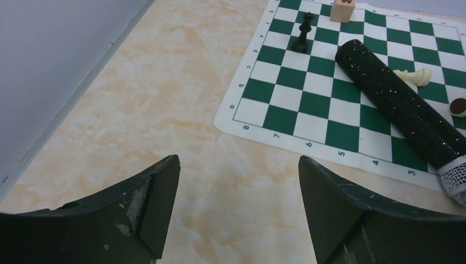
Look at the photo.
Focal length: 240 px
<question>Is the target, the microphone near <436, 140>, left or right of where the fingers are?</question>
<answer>Hmm, right.</answer>
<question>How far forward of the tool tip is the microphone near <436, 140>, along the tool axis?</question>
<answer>About 2.5 in.</answer>
